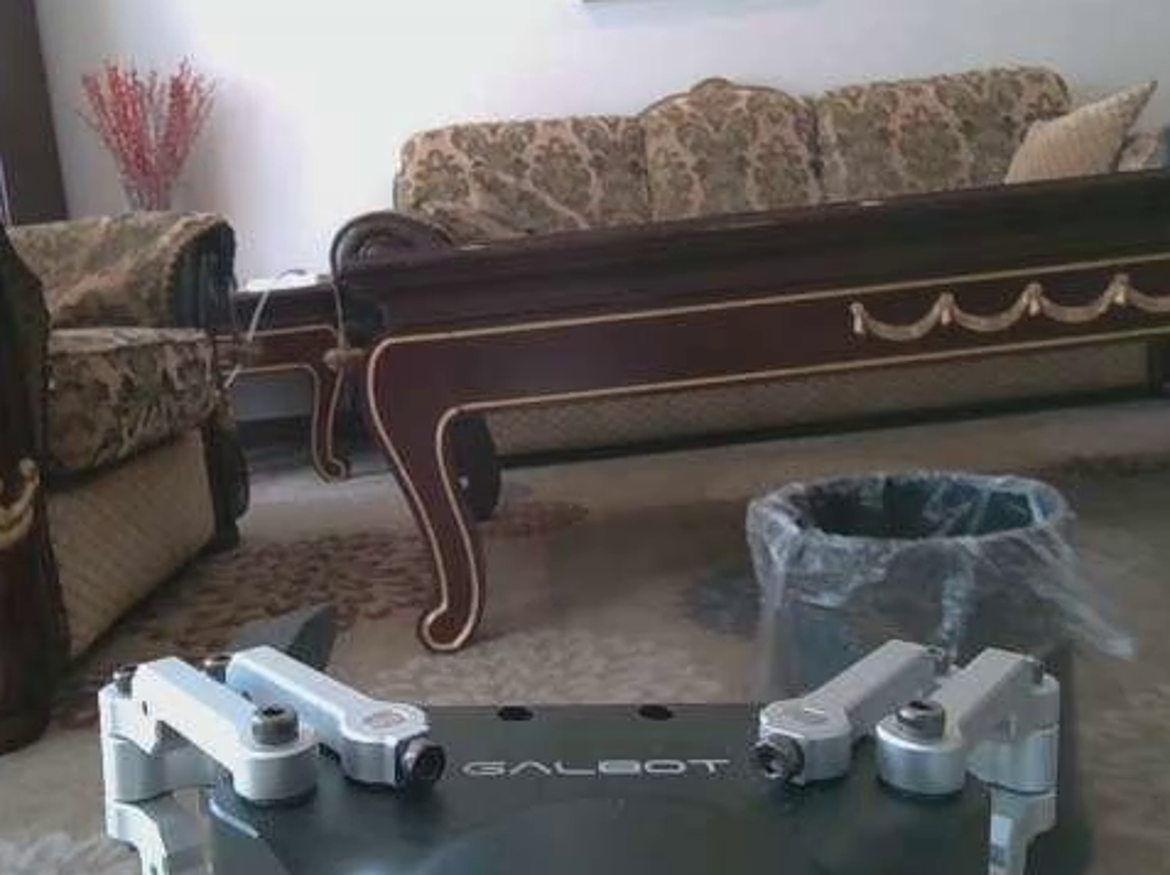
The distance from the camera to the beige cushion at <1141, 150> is 235 centimeters.
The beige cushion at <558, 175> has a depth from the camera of 289 centimeters.
